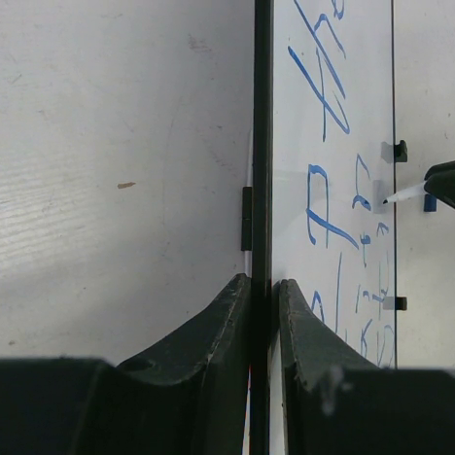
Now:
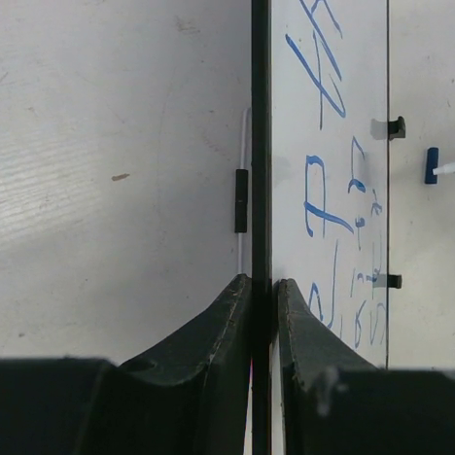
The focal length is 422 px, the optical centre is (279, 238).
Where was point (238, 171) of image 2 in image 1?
[245, 188]
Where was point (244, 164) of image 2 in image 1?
[250, 179]
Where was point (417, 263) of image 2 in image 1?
[420, 288]
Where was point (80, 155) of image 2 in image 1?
[87, 160]
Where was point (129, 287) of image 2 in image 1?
[129, 298]
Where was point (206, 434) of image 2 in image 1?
on the gripper
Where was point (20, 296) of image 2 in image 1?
[15, 301]
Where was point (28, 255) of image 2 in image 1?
[26, 258]
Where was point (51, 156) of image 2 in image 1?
[57, 159]
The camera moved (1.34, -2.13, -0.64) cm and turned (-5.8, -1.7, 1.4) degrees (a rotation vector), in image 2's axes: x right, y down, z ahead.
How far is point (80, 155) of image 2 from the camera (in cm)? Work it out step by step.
Same point in image 1: (87, 160)
Lens distortion: small
Corrected for the turn = (87, 160) rotated by (5.8, 1.7, -1.4) degrees = (95, 121)
Disparity in y = 121 - 155 = -34 px
Pixels from centre = 121 - 238 = -117 px
Depth = (focal length * move down - pixels from centre * move ahead) / disparity = (422 * (-2.13) - (-117) * (-0.64)) / (-34) = (-898.86 - 74.88) / (-34) = -973.74 / (-34) = 28.6 cm
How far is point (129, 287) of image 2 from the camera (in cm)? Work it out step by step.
Same point in image 1: (129, 298)
Lens distortion: small
Corrected for the turn = (129, 298) rotated by (5.8, 1.7, -1.4) degrees = (145, 258)
Disparity in y = 258 - 287 = -29 px
Pixels from centre = 258 - 238 = 20 px
Depth = (focal length * move down - pixels from centre * move ahead) / disparity = (422 * (-2.13) - 20 * (-0.64)) / (-29) = (-898.86 - (-12.8)) / (-29) = -886.06 / (-29) = 30.6 cm
